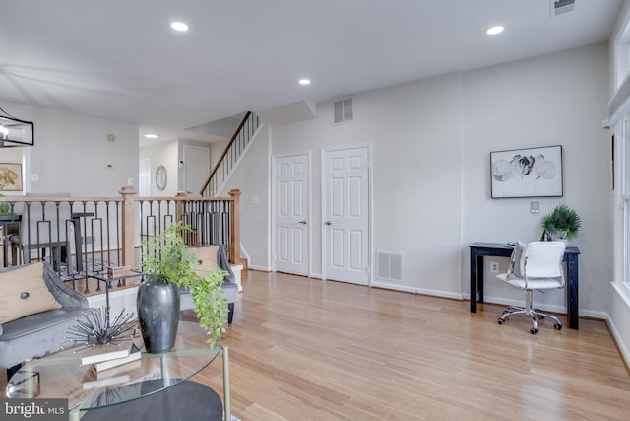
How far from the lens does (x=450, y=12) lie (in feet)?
9.66

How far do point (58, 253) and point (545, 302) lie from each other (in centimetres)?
504

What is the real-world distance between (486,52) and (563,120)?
3.63 ft

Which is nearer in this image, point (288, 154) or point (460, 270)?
point (460, 270)

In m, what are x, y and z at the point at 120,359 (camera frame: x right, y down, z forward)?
(-0.98, 0.75, 1.74)

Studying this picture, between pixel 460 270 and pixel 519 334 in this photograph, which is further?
pixel 460 270

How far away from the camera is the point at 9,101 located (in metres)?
5.28

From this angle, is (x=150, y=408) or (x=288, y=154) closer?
(x=150, y=408)

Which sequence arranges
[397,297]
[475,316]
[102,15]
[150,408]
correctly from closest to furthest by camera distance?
[150,408] → [102,15] → [475,316] → [397,297]

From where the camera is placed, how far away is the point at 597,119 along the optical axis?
11.6ft

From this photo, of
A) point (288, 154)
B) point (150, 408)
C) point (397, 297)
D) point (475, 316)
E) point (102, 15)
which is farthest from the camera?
point (288, 154)

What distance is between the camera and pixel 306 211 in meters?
5.71

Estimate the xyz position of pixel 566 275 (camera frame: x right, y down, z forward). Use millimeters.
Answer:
(2671, 690, 3666)

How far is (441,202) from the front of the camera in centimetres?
444

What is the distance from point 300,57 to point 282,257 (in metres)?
3.38

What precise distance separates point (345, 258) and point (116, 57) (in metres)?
3.89

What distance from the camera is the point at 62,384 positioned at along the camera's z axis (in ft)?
5.25

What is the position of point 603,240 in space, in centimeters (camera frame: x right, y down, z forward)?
(294, 30, 352)

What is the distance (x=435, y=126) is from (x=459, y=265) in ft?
5.90

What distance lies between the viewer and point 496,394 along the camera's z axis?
220cm

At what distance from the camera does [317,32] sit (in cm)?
327

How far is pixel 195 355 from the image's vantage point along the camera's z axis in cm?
184

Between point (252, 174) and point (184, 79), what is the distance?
88.8 inches
